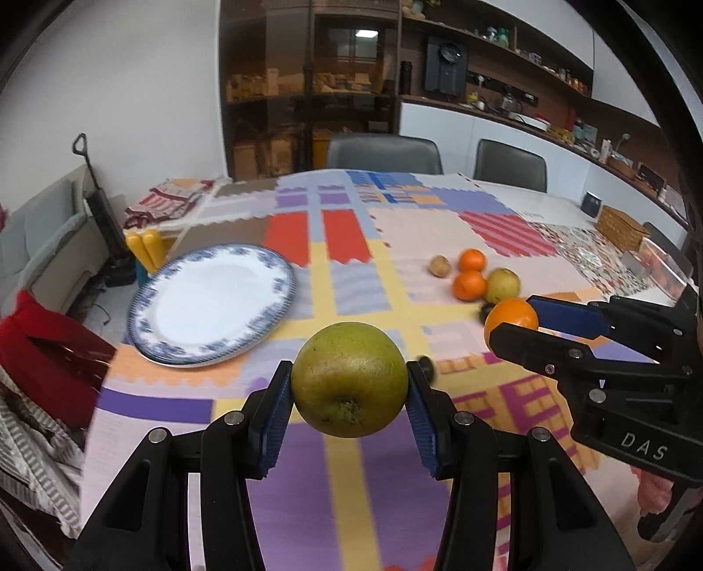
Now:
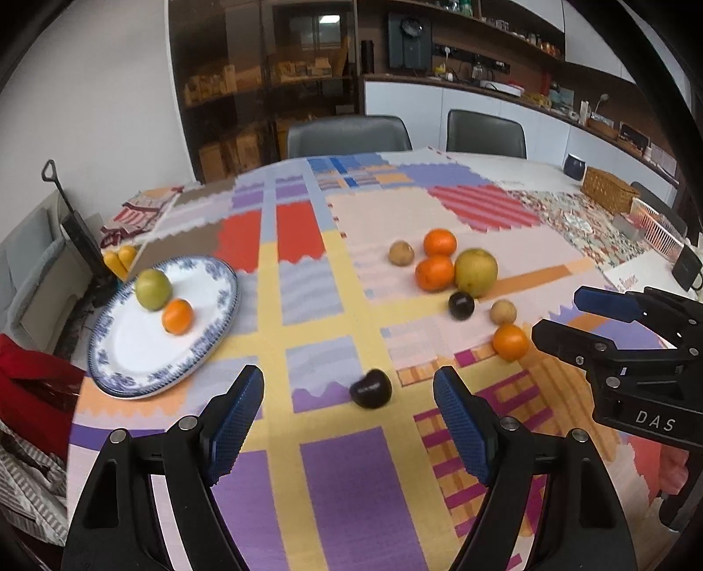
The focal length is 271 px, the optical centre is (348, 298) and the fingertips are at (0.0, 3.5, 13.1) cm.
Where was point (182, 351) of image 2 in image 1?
[239, 327]
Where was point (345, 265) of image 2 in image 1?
[390, 271]
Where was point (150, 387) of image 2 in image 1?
[203, 357]
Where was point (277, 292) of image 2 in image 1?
[329, 286]
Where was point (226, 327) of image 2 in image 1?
[285, 310]
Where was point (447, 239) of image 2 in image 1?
[479, 258]
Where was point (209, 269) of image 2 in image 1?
[262, 257]
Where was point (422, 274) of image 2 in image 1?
[459, 285]
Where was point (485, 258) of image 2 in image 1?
[512, 277]
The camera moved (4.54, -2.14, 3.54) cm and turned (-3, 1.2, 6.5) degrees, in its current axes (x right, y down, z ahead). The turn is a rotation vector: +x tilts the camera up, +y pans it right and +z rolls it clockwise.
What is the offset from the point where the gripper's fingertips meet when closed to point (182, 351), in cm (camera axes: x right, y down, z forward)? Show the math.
Same point in image 1: (239, 327)
Lens distortion: too large to triangulate
Depth by eye ~ 22.1 cm
Right of the camera ~ -15.9 cm
Down from the camera ~ 5.0 cm
Offset = (right, down, depth) - fingertips = (-15.9, 5.0, 22.1) - (0.0, 3.5, 13.1) = (-15.9, 1.5, 9.0) cm
Between the fingers? no
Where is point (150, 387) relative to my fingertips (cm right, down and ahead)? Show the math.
Same point in image 1: (203, 357)
Lens distortion: too large to triangulate
Depth by eye ~ 18.1 cm
Right of the camera ~ -17.5 cm
Down from the camera ~ 7.8 cm
Offset = (right, down, depth) - fingertips = (-17.5, 7.8, 18.1) - (0.0, 3.5, 13.1) = (-17.5, 4.3, 5.0) cm
Between the fingers? no
